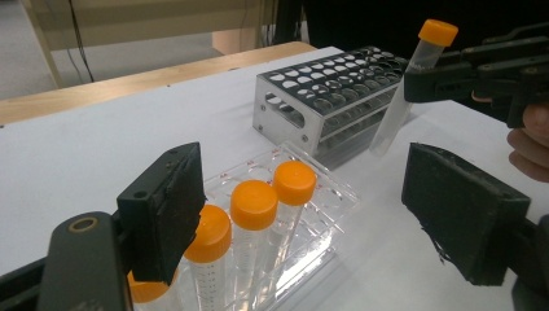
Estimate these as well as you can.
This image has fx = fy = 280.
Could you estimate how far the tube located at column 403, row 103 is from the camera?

About 8.3 inches

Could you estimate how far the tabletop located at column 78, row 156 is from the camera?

About 11.7 inches

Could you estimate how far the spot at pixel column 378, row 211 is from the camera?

About 11.2 inches

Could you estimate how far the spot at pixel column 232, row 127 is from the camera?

About 14.4 inches

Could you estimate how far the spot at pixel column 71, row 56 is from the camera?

About 52.0 inches

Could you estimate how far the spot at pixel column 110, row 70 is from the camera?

About 74.4 inches

